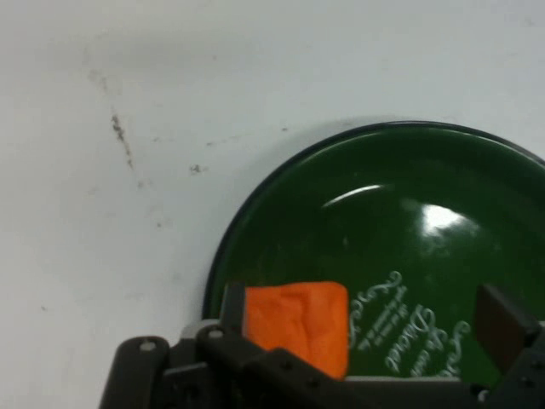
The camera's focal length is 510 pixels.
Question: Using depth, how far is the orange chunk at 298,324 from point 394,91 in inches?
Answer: About 6.7in

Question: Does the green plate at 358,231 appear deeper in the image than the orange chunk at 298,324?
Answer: Yes

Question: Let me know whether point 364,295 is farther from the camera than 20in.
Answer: No

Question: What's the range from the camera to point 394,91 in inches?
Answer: About 12.9in

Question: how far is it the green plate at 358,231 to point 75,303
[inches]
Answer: About 6.8in

